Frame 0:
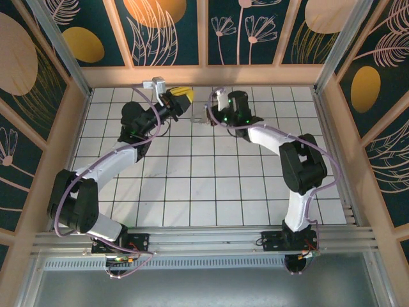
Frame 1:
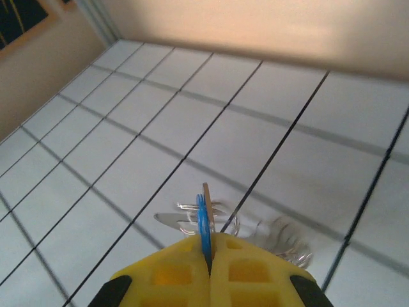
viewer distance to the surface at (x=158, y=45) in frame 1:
0.534 m
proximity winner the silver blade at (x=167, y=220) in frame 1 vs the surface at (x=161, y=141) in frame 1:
the silver blade at (x=167, y=220) in frame 1
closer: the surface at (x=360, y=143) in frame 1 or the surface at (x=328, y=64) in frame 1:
the surface at (x=360, y=143) in frame 1
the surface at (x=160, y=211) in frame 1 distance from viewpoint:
0.294 m
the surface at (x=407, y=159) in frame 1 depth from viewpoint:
0.238 m
